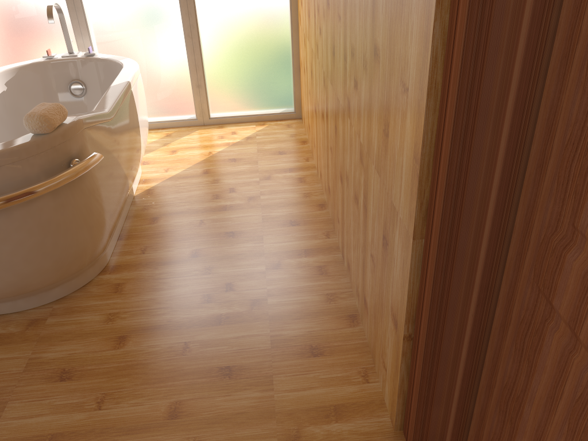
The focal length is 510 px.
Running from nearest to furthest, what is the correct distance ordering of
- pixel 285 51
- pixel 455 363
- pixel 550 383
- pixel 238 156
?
1. pixel 550 383
2. pixel 455 363
3. pixel 238 156
4. pixel 285 51

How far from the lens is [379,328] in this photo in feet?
5.03

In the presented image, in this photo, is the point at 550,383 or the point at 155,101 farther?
the point at 155,101

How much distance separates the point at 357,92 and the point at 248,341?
0.92 m

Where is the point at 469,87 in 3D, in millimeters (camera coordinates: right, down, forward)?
(300, -227, 868)

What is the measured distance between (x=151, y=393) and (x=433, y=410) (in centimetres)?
86

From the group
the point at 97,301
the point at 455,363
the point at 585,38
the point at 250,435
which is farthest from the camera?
the point at 97,301

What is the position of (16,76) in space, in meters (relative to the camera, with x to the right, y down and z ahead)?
(-1.56, -0.81, 2.87)

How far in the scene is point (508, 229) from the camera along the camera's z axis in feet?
3.23

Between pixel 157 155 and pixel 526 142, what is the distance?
2.64 m

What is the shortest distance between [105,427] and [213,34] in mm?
2600

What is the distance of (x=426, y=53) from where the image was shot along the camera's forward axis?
922 millimetres

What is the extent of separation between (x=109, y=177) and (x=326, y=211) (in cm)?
102

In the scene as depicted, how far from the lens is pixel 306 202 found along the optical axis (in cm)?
260

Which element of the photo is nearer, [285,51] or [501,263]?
[501,263]

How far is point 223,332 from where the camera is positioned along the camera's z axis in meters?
1.82

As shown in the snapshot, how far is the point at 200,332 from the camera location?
6.00ft

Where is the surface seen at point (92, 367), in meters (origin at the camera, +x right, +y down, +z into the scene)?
(-0.67, 0.49, 1.71)

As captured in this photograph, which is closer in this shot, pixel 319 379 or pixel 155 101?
pixel 319 379

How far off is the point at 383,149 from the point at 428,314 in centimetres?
43

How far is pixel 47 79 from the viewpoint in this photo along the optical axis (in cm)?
298

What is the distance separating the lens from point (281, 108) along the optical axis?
3.65m

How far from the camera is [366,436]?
1444mm
